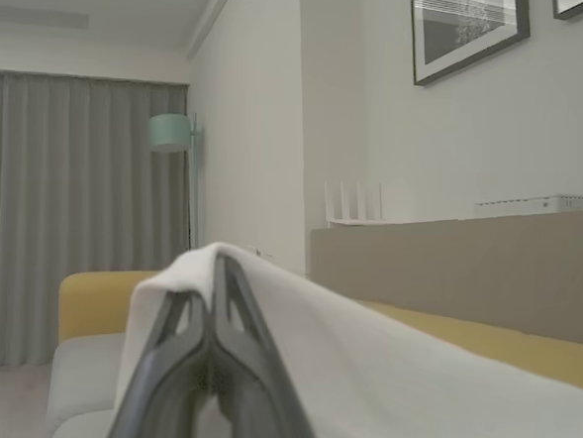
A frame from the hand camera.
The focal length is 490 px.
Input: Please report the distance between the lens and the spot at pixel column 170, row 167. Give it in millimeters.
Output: Roughly 3611 millimeters
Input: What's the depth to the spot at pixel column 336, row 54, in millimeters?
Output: Roughly 1968 millimeters
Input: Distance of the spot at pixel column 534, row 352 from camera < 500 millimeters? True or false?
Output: False
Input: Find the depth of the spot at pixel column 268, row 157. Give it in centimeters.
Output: Roughly 219.6 centimeters
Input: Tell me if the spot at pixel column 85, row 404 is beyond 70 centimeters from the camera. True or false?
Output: True
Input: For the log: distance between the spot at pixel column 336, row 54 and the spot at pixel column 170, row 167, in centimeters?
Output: Roughly 198.6 centimeters
